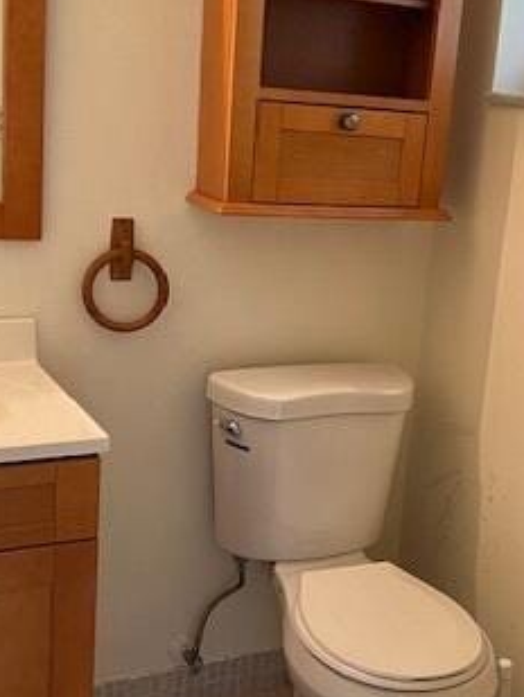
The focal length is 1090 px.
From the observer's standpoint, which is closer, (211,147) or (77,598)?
(77,598)

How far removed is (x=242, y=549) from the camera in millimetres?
2354

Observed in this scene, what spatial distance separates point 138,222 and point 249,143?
0.31 m

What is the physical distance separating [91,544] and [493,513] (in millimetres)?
974

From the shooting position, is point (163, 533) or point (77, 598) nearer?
point (77, 598)

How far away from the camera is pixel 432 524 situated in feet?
8.58

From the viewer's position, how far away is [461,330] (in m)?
2.47

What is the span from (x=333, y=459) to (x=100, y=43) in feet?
3.11

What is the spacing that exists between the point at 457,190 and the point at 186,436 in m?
0.82

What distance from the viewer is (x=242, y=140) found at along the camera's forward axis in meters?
2.10

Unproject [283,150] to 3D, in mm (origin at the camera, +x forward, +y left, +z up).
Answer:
(2142, -43, 388)

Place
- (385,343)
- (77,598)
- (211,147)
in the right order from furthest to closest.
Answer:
(385,343) > (211,147) > (77,598)

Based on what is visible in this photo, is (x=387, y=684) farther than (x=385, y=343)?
No

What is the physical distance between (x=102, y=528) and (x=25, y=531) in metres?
0.64

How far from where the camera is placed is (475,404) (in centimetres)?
243

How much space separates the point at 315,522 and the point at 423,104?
0.90m

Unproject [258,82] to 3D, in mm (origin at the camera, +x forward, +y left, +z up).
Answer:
(2102, 5, 510)

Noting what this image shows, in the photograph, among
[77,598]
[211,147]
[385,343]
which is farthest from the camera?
[385,343]

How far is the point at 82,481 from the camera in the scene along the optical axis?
5.84 feet

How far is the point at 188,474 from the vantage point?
2450 millimetres

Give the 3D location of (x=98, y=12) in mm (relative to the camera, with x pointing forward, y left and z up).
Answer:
(2125, 310, 643)

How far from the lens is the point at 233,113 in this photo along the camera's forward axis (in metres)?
2.09

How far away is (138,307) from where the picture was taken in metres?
2.31
